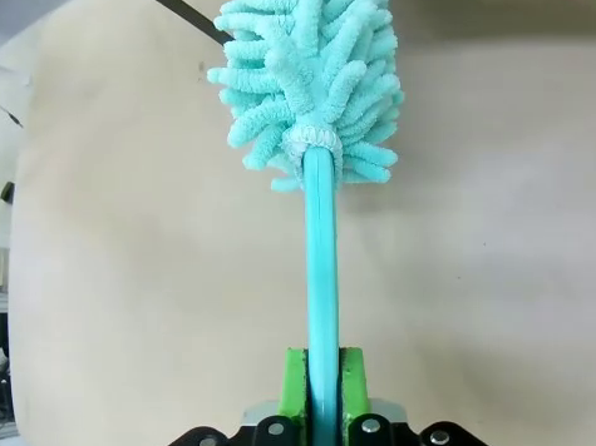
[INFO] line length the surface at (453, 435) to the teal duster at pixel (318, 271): 0.062m
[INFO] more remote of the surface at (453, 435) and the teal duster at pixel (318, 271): the teal duster at pixel (318, 271)
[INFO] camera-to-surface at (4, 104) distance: 2.233m
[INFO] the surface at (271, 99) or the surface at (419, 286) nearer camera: the surface at (271, 99)
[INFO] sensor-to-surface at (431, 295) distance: 0.281m
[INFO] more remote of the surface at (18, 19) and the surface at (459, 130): the surface at (18, 19)
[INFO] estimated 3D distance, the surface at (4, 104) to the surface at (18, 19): 0.664m
